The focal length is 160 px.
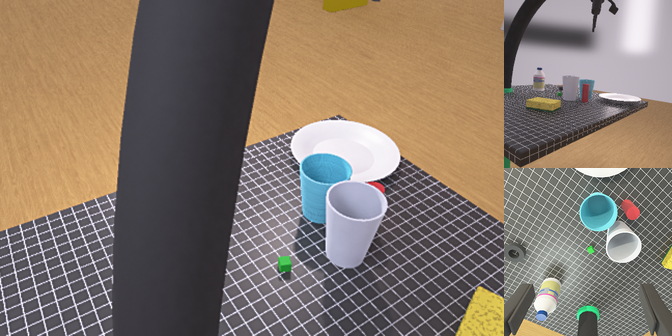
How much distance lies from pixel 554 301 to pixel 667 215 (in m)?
0.42

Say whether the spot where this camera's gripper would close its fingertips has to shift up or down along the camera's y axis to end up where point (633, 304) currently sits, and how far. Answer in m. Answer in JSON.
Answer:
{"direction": "down", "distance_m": 0.178}

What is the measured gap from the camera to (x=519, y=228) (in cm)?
48.5

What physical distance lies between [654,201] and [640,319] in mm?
490

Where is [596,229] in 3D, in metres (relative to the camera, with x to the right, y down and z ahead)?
(0.020, -0.052, 0.377)

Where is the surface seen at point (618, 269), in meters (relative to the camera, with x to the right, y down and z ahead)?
(0.104, 0.061, 0.548)

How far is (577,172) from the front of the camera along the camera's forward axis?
405mm

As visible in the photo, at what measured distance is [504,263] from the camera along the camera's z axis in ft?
1.80

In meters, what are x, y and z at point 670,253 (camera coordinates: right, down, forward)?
(0.259, 0.004, 0.485)

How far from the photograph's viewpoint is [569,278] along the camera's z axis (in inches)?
22.53

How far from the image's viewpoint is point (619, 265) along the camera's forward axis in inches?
21.27

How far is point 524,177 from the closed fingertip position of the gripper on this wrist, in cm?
39.8

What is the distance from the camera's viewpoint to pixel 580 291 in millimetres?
601

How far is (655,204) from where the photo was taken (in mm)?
436

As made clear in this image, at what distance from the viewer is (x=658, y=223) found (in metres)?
0.46

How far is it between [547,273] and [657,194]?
0.42m

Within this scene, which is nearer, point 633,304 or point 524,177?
point 524,177

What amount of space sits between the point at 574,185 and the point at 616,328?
0.61m

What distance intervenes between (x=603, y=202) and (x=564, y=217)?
0.12 m

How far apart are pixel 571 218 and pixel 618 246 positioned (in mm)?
156

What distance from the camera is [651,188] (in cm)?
41.6
